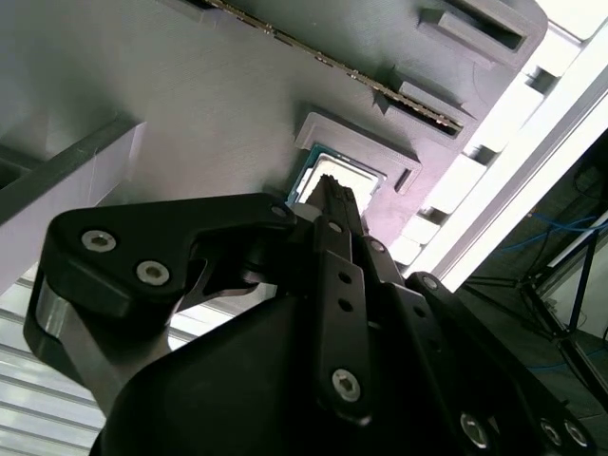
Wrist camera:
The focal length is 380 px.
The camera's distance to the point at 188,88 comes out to 16.8 cm.
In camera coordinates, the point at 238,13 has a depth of 13.1 cm.
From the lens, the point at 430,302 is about 11.1 cm away.
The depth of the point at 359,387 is 6.6 cm.
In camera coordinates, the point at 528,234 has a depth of 118.4 cm.
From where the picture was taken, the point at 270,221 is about 10.7 cm away.
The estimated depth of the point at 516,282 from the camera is 114.7 cm.
